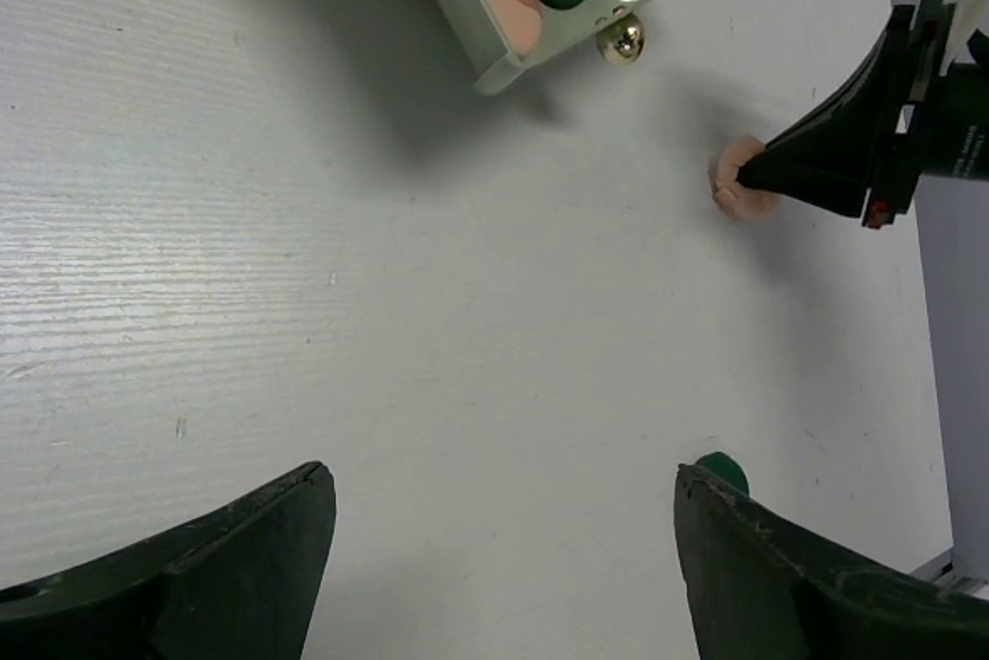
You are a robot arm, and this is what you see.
In the left-right direction, the brass knob near (x=622, y=44) is displaced from the claw by 48 millimetres right.
The approach-axis offset between the TCP and the brass knob near (x=622, y=44) is 236 millimetres.
